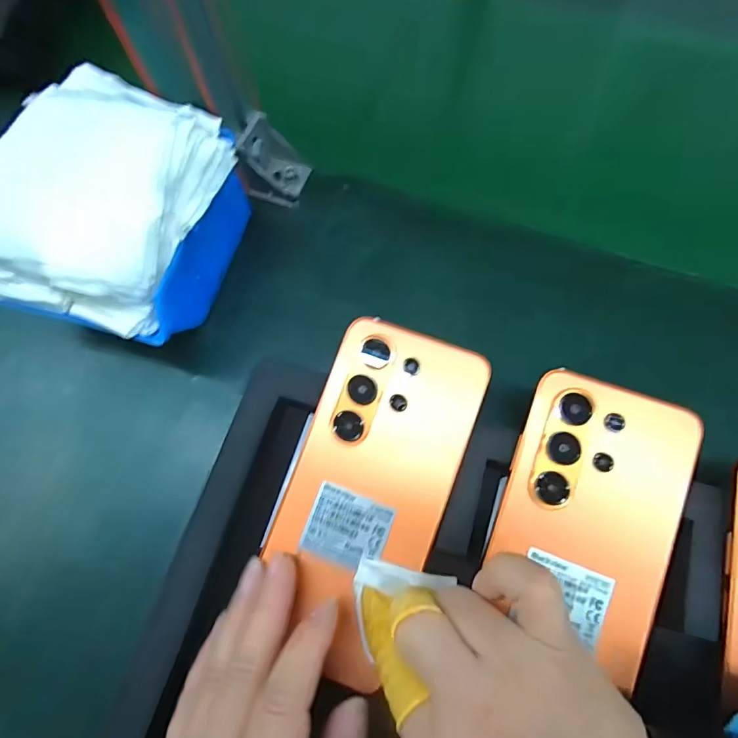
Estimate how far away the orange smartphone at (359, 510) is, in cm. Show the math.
Edges: (456, 346), (327, 677)
Physical span across the view ~ 17.9 cm
Span in pixels = sqrt((456 - 327)**2 + (677 - 346)**2) = 355 px
Focal length ~ 450 px
Distance from the camera = focal length * physical span / span in pixels = 450 * 17.9 / 355 = 22.7 cm
